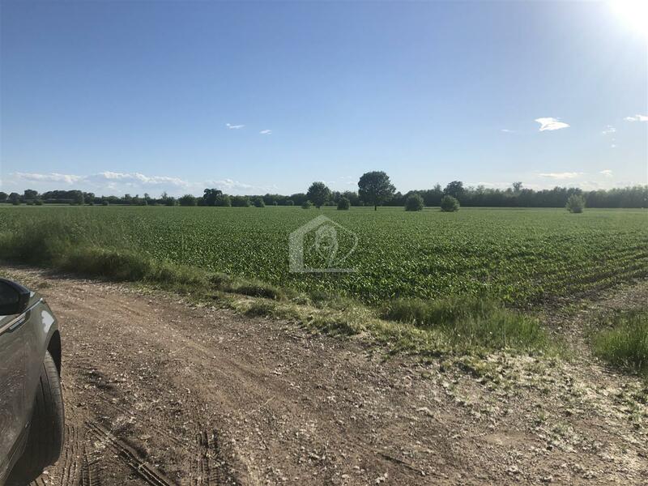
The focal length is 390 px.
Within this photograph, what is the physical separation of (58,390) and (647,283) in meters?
17.5

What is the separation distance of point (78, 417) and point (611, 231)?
41402 millimetres

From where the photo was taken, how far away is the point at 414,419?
3.72 m

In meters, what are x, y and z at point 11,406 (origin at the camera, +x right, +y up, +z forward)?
(-1.86, -0.97, 2.30)

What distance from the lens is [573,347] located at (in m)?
7.39

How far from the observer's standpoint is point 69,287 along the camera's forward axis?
9633 millimetres

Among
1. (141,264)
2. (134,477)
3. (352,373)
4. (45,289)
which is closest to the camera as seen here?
(134,477)

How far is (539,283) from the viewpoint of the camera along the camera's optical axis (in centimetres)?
1273

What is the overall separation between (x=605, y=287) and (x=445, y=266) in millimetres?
5193

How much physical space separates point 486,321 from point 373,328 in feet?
8.41

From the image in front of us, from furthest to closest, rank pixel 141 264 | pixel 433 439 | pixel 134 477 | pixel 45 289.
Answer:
pixel 141 264 > pixel 45 289 > pixel 433 439 > pixel 134 477

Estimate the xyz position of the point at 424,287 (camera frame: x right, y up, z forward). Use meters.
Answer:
(2.85, -1.26, 11.03)

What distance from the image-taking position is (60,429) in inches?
117

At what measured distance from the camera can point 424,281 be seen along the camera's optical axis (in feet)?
37.8

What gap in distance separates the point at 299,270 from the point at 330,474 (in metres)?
9.61

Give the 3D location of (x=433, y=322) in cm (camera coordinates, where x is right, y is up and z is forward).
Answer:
(227, -165, 802)

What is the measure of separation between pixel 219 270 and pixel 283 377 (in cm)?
803

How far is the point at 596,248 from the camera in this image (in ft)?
71.1

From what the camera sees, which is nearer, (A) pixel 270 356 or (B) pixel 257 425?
(B) pixel 257 425

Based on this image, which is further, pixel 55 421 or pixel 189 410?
pixel 189 410

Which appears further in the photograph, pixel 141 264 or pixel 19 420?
pixel 141 264

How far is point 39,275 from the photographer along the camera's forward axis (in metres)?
11.1

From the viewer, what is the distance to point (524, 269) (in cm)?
1493
